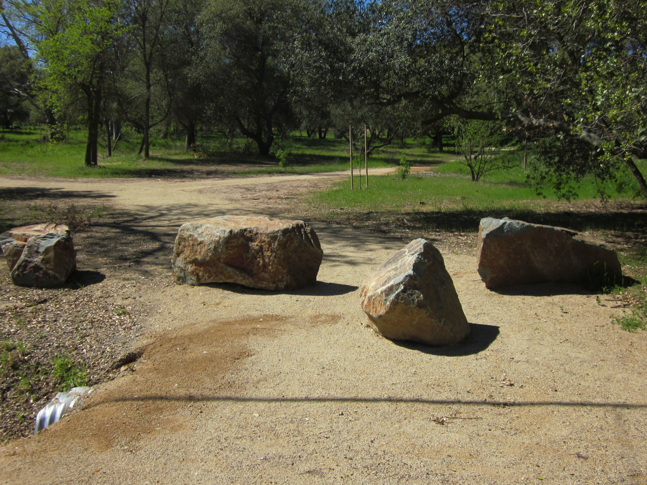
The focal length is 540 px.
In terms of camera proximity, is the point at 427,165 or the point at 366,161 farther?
the point at 427,165

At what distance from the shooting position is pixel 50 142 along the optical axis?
799 inches

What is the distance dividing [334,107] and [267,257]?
19190 mm

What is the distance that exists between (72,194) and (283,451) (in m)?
13.0

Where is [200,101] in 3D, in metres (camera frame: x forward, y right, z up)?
(28.37, -6.39, 7.39)

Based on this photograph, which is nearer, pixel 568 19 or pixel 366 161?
pixel 568 19

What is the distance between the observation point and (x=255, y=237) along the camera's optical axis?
6.18 m

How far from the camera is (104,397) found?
13.6ft

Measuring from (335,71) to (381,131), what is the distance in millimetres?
18097

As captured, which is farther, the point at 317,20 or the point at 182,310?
the point at 317,20

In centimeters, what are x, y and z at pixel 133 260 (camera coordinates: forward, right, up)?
(780, -272, -26)

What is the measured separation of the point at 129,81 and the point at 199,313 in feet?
80.9

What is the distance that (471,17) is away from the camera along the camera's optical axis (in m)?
9.60

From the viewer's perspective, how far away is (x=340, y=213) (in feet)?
41.0

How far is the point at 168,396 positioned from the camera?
13.4 ft

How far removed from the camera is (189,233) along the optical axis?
6.43 meters

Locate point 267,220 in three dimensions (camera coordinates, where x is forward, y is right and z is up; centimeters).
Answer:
(656, -67, 26)

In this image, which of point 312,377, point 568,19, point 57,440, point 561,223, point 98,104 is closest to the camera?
point 57,440

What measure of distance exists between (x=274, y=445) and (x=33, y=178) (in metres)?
17.9

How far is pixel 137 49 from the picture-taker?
1081 inches

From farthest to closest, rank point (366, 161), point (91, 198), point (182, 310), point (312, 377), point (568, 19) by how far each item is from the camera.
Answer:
1. point (366, 161)
2. point (91, 198)
3. point (568, 19)
4. point (182, 310)
5. point (312, 377)

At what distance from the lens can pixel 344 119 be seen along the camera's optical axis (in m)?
28.1

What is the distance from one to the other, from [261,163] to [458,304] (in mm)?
23716
